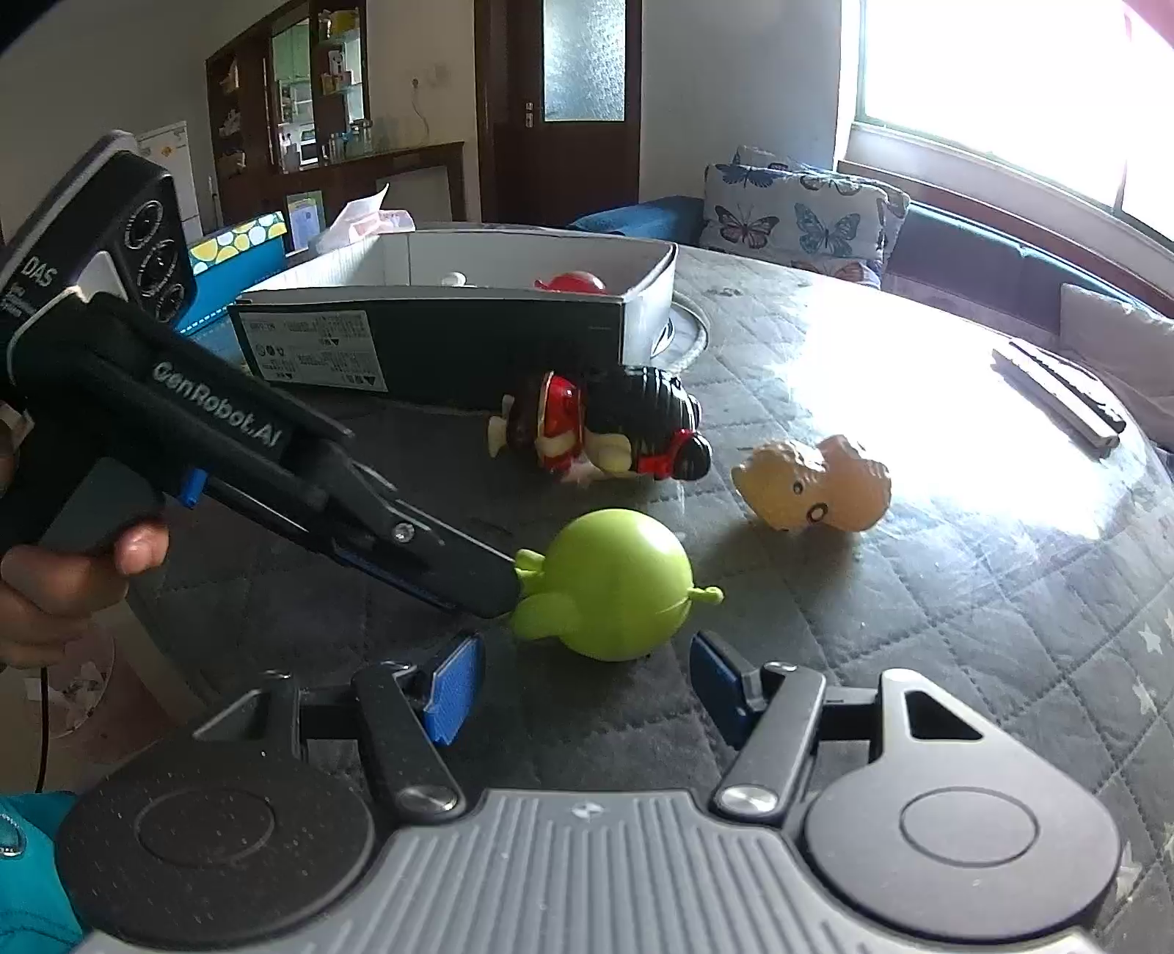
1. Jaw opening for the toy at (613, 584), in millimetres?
About 58 millimetres.
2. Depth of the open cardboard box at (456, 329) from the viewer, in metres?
About 0.278 metres.
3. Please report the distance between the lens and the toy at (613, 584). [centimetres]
About 15.7 centimetres.
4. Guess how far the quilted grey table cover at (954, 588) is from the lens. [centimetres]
About 20.6 centimetres.
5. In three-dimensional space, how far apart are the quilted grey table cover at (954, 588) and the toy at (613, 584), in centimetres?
About 16.8 centimetres.
